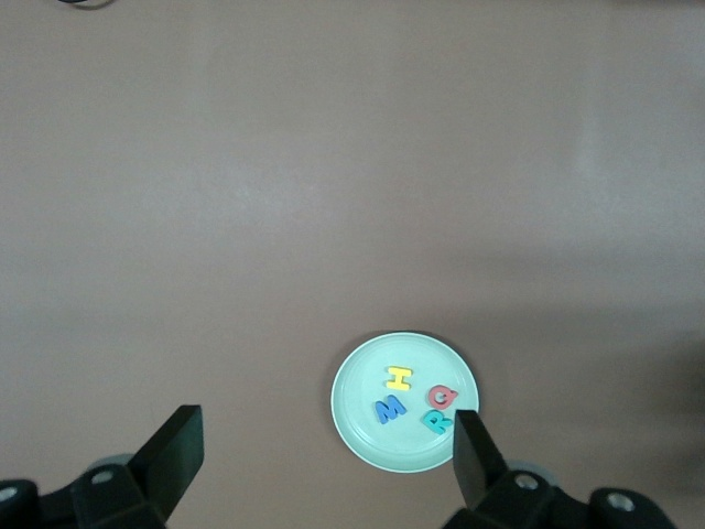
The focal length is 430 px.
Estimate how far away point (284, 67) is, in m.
0.566
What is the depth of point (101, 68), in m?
0.581
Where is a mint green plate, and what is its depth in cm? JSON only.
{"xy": [400, 445], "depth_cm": 60.4}
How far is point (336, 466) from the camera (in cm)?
61.8
